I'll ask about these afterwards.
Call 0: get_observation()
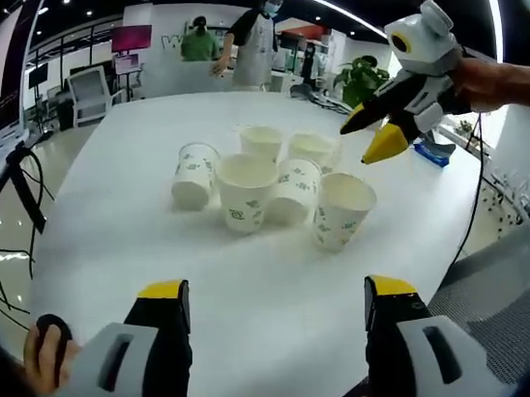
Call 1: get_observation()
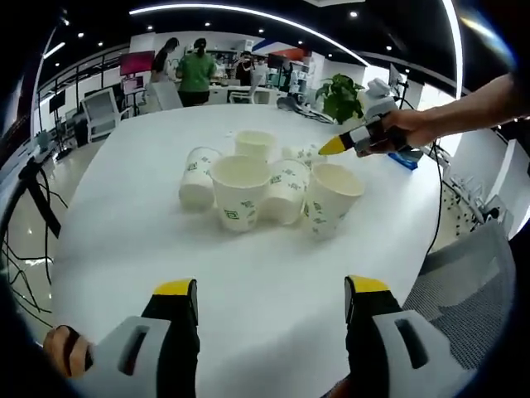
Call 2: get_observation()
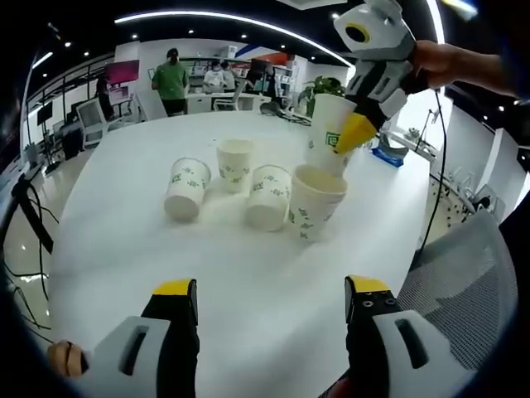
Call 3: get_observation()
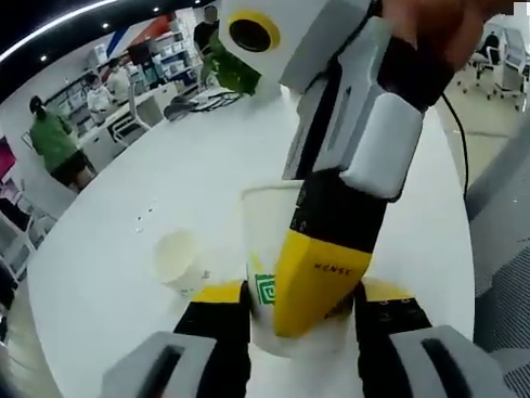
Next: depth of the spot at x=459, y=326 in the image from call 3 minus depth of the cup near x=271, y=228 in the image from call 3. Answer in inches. 2.2
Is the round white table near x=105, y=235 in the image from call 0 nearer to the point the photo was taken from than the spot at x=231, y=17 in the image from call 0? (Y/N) Y.
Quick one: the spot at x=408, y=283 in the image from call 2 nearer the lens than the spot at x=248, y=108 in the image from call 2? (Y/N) Y.
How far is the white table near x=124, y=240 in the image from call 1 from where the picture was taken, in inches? 7.0
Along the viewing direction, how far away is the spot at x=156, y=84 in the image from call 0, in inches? 100.2
